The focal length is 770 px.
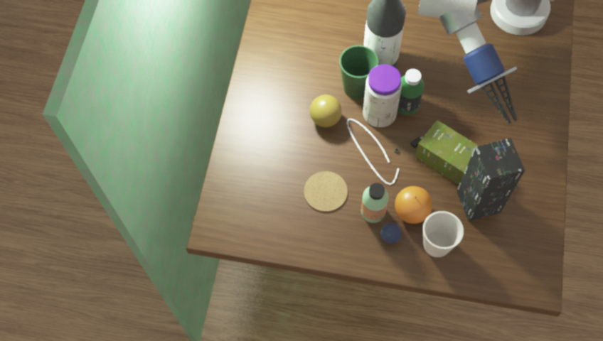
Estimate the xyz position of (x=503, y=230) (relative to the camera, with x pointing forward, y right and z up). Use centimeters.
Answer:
(150.6, 39.7, -11.8)

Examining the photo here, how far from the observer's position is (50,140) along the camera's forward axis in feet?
8.575

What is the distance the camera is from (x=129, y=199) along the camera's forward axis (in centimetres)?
141.5

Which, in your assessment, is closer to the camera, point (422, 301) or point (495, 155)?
point (495, 155)

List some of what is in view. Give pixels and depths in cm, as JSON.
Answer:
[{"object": "bottle", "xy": [374, 203], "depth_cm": 144.5}, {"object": "cup", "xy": [358, 67], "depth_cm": 162.9}]

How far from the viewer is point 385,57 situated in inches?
62.54

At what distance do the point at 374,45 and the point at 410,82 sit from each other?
0.364 ft

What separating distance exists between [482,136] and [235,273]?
3.504 feet

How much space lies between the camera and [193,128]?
5.930 feet

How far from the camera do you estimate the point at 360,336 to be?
2.307 meters

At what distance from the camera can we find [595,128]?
259.6 cm

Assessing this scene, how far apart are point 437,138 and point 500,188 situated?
190 millimetres

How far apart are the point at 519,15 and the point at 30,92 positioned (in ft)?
5.773

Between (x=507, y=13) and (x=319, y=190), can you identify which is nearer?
(x=319, y=190)

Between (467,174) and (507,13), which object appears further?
(507,13)

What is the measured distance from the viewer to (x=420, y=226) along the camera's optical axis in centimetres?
151.3

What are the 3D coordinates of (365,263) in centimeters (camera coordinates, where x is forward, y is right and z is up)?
(148.2, 12.3, -18.0)

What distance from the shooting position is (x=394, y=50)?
1579 millimetres
